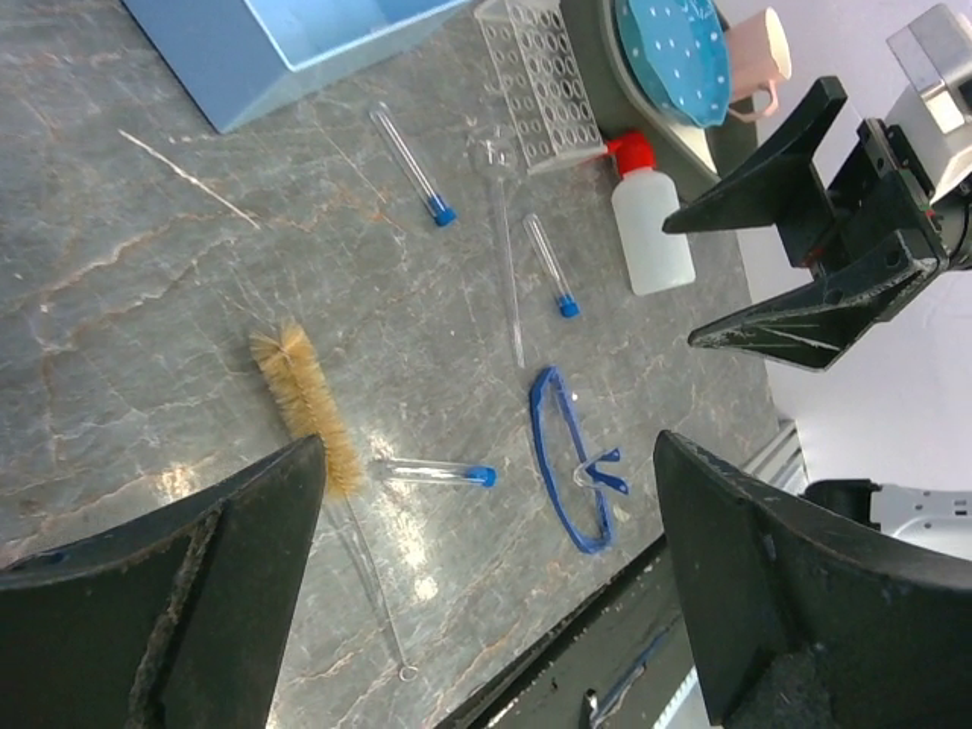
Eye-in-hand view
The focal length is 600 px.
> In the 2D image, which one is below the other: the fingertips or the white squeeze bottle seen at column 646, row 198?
The fingertips.
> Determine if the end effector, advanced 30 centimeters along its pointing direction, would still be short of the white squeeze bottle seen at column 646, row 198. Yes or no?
Yes.
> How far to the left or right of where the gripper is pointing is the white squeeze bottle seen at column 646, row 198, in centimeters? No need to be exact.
Right: 14 centimeters.
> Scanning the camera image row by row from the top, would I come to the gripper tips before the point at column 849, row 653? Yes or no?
Yes.
